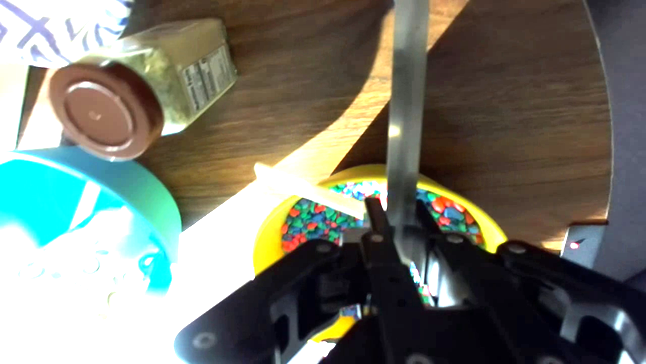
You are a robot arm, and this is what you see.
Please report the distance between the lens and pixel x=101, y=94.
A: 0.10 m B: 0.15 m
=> B
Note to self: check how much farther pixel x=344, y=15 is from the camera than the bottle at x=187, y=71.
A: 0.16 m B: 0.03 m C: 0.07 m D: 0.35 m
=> B
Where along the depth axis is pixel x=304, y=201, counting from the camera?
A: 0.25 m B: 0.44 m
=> A
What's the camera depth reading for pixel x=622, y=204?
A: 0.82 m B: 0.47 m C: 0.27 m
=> C
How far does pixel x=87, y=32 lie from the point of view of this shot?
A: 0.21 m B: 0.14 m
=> A
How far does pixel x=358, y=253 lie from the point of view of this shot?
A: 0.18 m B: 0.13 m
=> B
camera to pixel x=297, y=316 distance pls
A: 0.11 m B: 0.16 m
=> A
